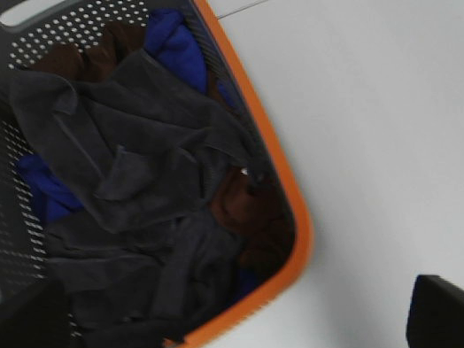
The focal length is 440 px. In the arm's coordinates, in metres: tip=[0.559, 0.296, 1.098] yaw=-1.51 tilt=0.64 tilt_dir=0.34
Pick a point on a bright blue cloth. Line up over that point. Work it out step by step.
Bright blue cloth: at (174, 50)
Where the gripper would land: (296, 304)
Offset right in the picture ≈ -0.126 m
Offset up in the picture ≈ 0.270 m
Picture right, in the arm's axes = (cos(yaw), sin(yaw)) = (cos(-1.51), sin(-1.51)) = (0.061, -0.998)
Picture up, in the arm's axes = (-sin(yaw), cos(yaw)) = (0.998, 0.061)
Move = offset right × picture right + offset up × picture up = -0.126 × (0.061, -0.998) + 0.270 × (0.998, 0.061) = (0.262, 0.142) m
Target = tip + move = (0.559, 0.296) + (0.262, 0.142) = (0.821, 0.438) m
Distance to move = √(0.262² + 0.142²) = 0.298 m
Lined up already (within 0.02 m)? 0.298 ≥ 0.02, so no
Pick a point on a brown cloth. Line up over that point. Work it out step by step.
Brown cloth: at (248, 208)
Where the gripper would land: (296, 304)
Offset right in the picture ≈ -0.038 m
Offset up in the picture ≈ 0.084 m
Picture right, in the arm's axes = (cos(yaw), sin(yaw)) = (cos(-1.51), sin(-1.51)) = (0.061, -0.998)
Picture up, in the arm's axes = (-sin(yaw), cos(yaw)) = (0.998, 0.061)
Move = offset right × picture right + offset up × picture up = -0.038 × (0.061, -0.998) + 0.084 × (0.998, 0.061) = (0.082, 0.043) m
Target = tip + move = (0.559, 0.296) + (0.082, 0.043) = (0.641, 0.339) m
Distance to move = √(0.082² + 0.043²) = 0.093 m
Lined up already (within 0.02 m)? 0.093 ≥ 0.02, so no
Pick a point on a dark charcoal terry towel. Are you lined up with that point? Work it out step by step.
Dark charcoal terry towel: at (133, 168)
Where the gripper would land: (296, 304)
Offset right in the picture ≈ -0.147 m
Offset up in the picture ≈ 0.123 m
Picture right, in the arm's axes = (cos(yaw), sin(yaw)) = (cos(-1.51), sin(-1.51)) = (0.061, -0.998)
Picture up, in the arm's axes = (-sin(yaw), cos(yaw)) = (0.998, 0.061)
Move = offset right × picture right + offset up × picture up = -0.147 × (0.061, -0.998) + 0.123 × (0.998, 0.061) = (0.114, 0.154) m
Target = tip + move = (0.559, 0.296) + (0.114, 0.154) = (0.673, 0.450) m
Distance to move = √(0.114² + 0.154²) = 0.192 m
Lined up (within 0.02 m)? 0.192 ≥ 0.02, so no
